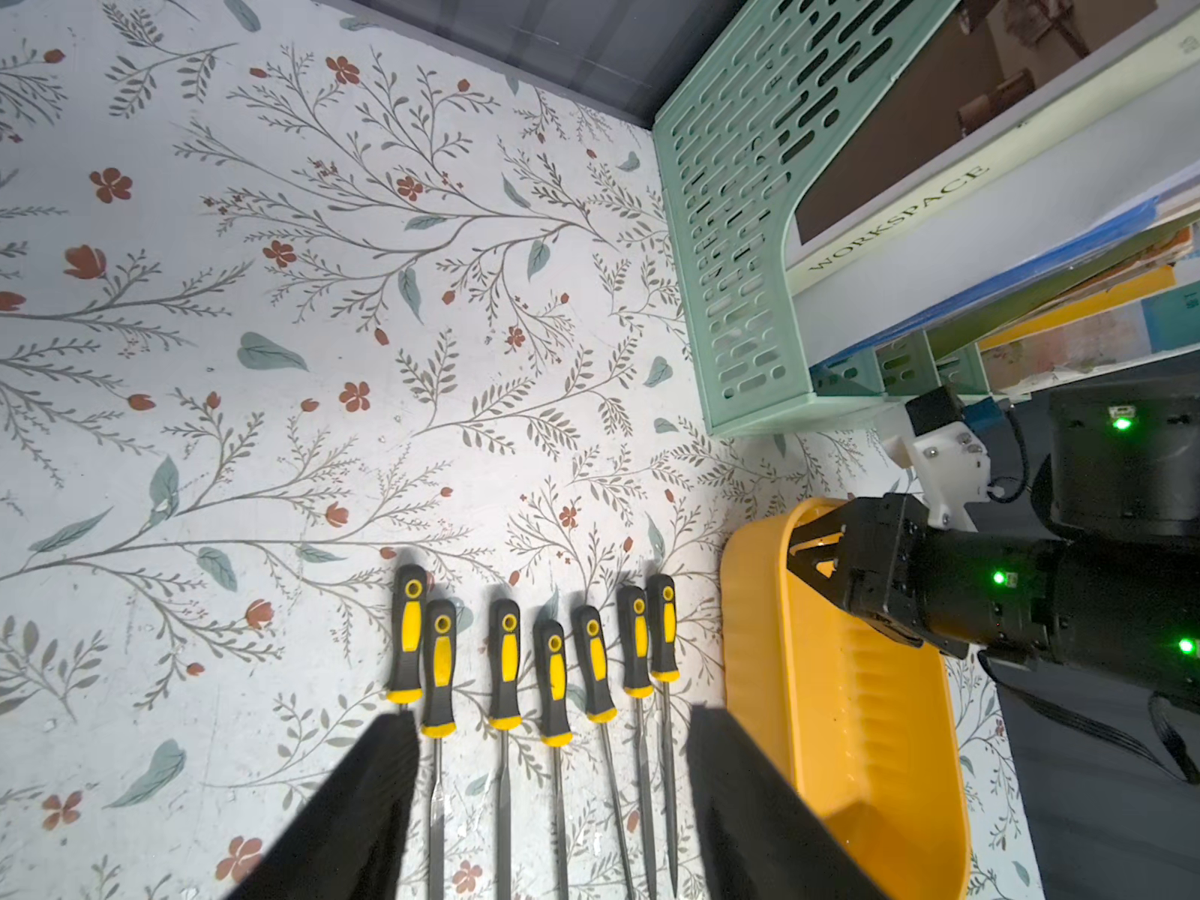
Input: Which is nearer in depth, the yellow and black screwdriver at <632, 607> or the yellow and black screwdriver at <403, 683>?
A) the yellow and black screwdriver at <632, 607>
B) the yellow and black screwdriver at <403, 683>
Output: B) the yellow and black screwdriver at <403, 683>
